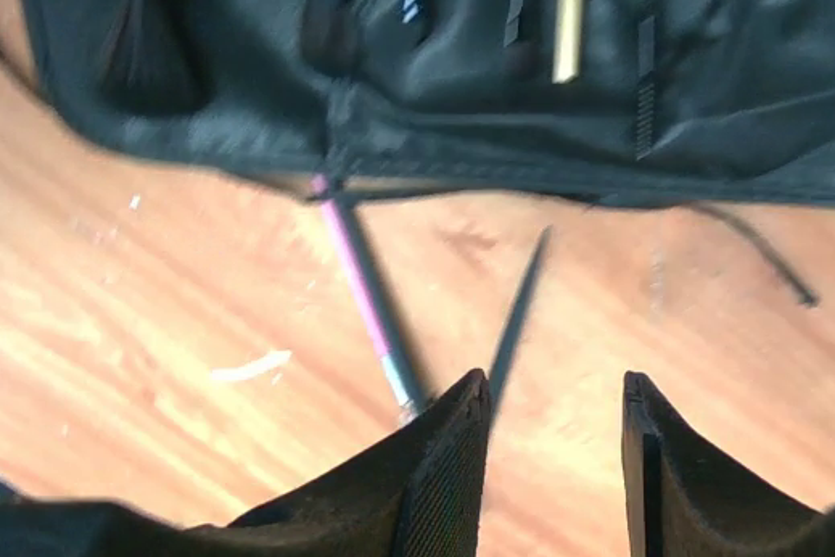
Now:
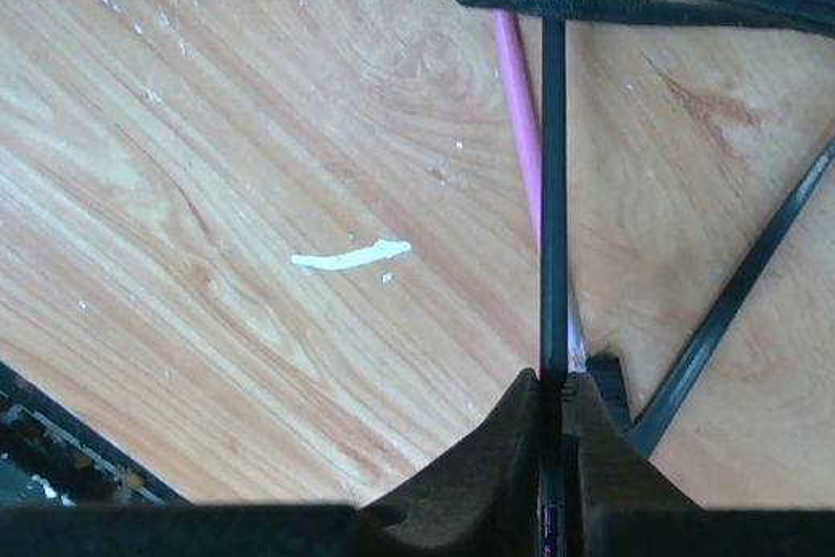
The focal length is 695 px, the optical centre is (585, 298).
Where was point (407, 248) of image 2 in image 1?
[289, 355]
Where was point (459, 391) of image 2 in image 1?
[337, 454]
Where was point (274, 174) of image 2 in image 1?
[193, 320]
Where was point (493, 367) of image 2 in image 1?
[357, 433]
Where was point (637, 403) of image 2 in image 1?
hidden
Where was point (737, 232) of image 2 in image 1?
[498, 317]
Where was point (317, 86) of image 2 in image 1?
[215, 259]
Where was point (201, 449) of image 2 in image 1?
hidden
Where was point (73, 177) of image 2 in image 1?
[56, 340]
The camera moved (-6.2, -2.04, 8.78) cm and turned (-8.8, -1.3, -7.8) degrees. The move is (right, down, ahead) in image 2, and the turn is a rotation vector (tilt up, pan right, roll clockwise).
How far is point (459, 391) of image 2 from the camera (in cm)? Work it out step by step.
Match in image 1: (337, 454)
Lens distortion: small
Without the rotation = (337, 454) rotated by (8.8, 1.3, 7.8) degrees = (348, 311)
Disparity in x = 348 − 459 = -111 px
Pixels from centre = 348 − 585 = -237 px
Depth = (focal length × move right − pixels from centre × move ahead) ÷ disparity = (695 × (-6.2) − (-237) × 8.78) ÷ (-111) = (-4309 − (-2080.86)) ÷ (-111) = -2228.14 ÷ (-111) = 20.1 cm
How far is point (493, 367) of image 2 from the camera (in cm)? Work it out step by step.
Match in image 1: (357, 433)
Lens distortion: small
Without the rotation = (357, 433) rotated by (8.8, 1.3, 7.8) degrees = (369, 294)
Disparity in x = 369 − 493 = -124 px
Pixels from centre = 369 − 585 = -216 px
Depth = (focal length × move right − pixels from centre × move ahead) ÷ disparity = (695 × (-6.2) − (-216) × 8.78) ÷ (-124) = (-4309 − (-1896.48)) ÷ (-124) = -2412.52 ÷ (-124) = 19.5 cm
